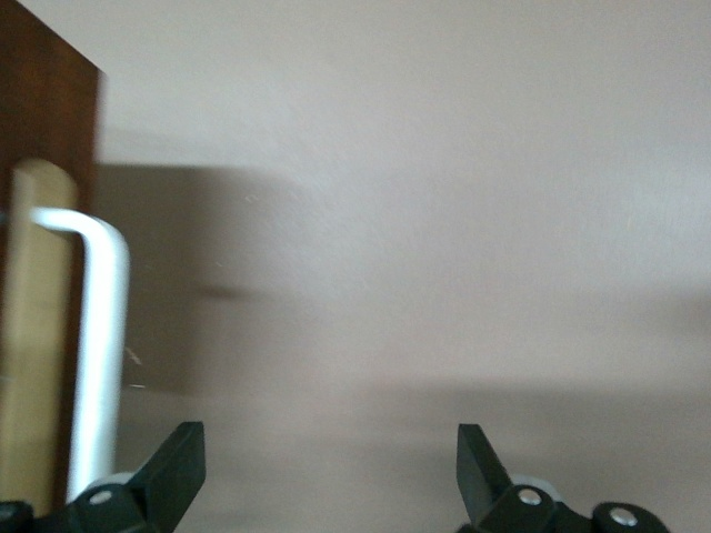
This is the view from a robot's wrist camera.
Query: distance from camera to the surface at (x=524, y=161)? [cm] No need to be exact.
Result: From where the picture was taken, the surface at (x=524, y=161) is about 31 centimeters away.
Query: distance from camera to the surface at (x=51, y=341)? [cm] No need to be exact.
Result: From where the picture was taken, the surface at (x=51, y=341) is about 19 centimeters away.
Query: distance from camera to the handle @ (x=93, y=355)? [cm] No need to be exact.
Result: From where the picture was taken, the handle @ (x=93, y=355) is about 18 centimeters away.
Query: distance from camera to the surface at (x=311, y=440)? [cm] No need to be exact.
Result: From where the picture was taken, the surface at (x=311, y=440) is about 32 centimeters away.
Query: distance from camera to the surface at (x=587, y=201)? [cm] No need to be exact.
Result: From where the picture was taken, the surface at (x=587, y=201) is about 31 centimeters away.
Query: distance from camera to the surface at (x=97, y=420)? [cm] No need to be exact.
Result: From where the picture was taken, the surface at (x=97, y=420) is about 18 centimeters away.
